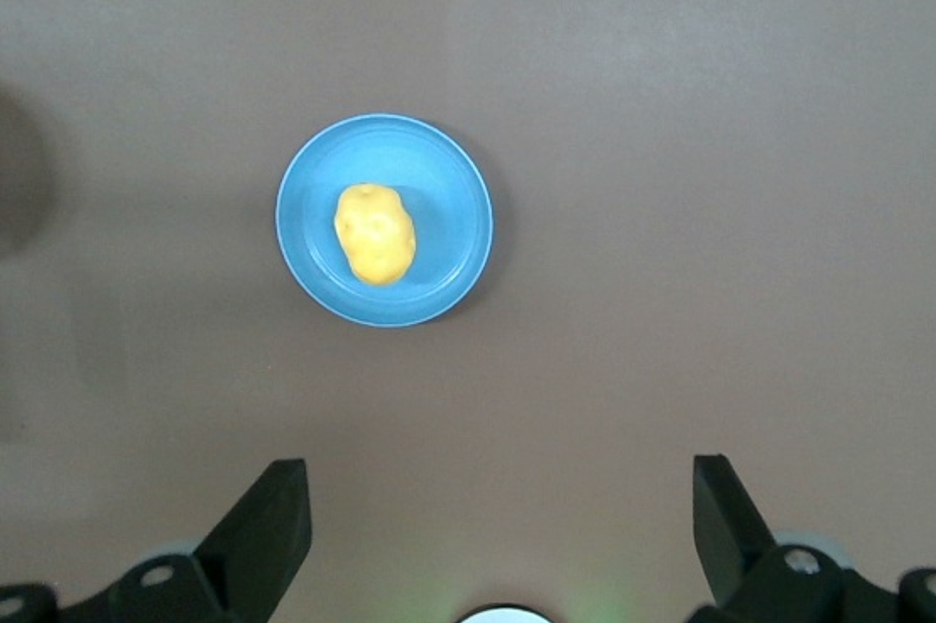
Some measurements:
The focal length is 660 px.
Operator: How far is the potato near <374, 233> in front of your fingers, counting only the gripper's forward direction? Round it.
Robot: 40 centimetres.
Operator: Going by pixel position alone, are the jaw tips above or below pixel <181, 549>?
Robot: In the image, the jaw tips are above pixel <181, 549>.
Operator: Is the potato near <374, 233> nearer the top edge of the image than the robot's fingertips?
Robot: Yes.
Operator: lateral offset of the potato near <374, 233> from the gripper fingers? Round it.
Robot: Close to 13 centimetres left.
